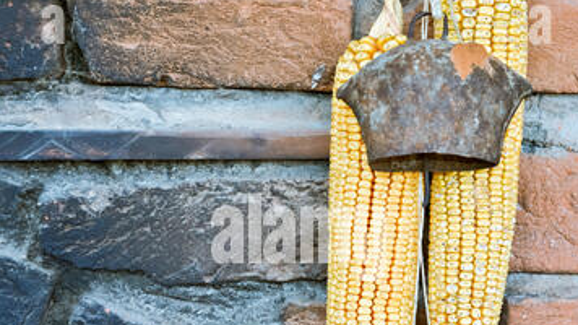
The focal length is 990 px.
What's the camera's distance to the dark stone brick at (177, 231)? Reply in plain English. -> Approximately 467mm.
